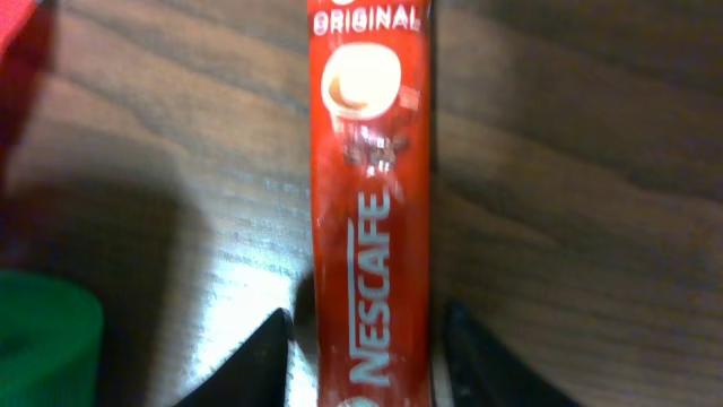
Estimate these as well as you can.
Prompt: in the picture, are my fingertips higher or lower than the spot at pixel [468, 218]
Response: The fingertips are lower in the picture.

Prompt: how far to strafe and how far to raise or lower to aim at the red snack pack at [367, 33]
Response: The horizontal and vertical correction to target the red snack pack at [367, 33] is 2 mm to the right and 71 mm up.

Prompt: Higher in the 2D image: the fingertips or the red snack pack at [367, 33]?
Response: The red snack pack at [367, 33] is higher in the 2D image.

